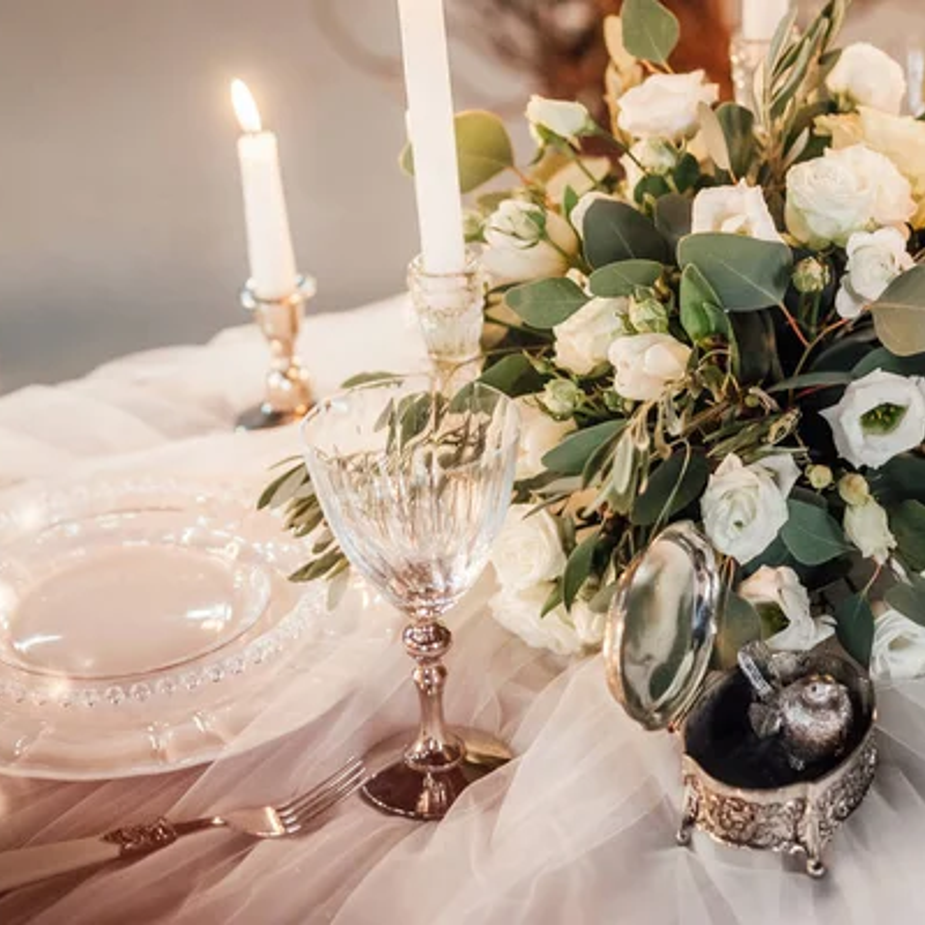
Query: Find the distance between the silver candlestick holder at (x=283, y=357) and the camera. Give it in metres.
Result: 1.229 m.
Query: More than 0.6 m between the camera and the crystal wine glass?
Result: Yes.
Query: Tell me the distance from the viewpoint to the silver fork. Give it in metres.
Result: 0.817 m.
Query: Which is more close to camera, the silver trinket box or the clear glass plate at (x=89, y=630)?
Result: The silver trinket box.
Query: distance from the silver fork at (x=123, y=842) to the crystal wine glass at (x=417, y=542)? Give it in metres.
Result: 0.171 m.
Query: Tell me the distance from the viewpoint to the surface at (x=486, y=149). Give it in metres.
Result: 0.979 m.
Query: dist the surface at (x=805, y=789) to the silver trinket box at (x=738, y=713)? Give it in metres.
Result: 0.047 m.
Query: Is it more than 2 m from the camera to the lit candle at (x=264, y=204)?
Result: No.
